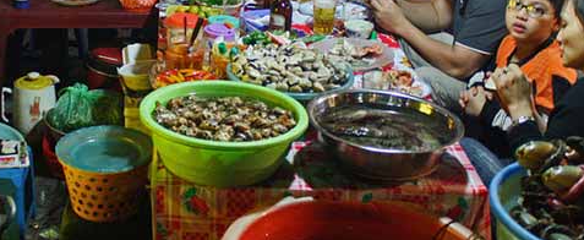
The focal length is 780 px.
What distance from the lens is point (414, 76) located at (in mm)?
3344

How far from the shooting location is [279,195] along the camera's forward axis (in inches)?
96.6

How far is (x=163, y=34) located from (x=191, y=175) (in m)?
1.60

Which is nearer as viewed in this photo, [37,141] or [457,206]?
[457,206]

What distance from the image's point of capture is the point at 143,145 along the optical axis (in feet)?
11.6

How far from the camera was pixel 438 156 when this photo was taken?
8.06 feet

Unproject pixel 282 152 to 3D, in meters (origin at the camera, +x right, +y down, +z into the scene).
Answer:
(-0.03, 0.10, 2.40)

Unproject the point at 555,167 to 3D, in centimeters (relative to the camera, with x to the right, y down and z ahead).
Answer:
(65, 12, 198)

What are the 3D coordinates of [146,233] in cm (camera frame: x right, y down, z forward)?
(-65, 51, 347)

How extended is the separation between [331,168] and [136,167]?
1.11 meters

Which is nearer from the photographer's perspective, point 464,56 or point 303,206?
point 303,206

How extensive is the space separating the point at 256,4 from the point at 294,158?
1.98 m

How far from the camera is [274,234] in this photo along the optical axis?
2.25 metres

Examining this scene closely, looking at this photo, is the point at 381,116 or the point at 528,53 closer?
the point at 381,116

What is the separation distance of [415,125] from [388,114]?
0.11 meters

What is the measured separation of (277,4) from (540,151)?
211cm

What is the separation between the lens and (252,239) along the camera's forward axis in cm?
218

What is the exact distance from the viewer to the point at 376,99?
2.75 meters

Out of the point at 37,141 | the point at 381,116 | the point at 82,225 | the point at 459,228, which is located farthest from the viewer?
the point at 37,141

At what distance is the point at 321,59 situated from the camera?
3101 mm

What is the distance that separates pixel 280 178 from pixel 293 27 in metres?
1.69

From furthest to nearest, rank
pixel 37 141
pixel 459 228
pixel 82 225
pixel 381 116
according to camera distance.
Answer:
pixel 37 141 → pixel 82 225 → pixel 381 116 → pixel 459 228

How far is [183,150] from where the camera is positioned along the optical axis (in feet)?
7.67
